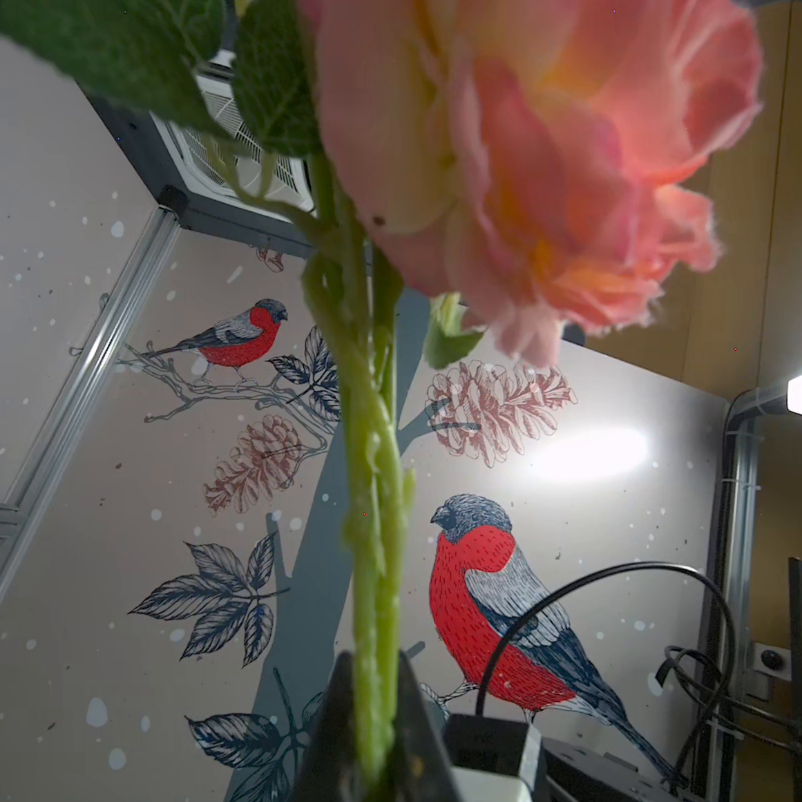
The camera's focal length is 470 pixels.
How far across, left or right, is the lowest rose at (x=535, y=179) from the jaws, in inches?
Right by 0.8 in
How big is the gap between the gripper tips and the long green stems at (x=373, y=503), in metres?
0.041 m
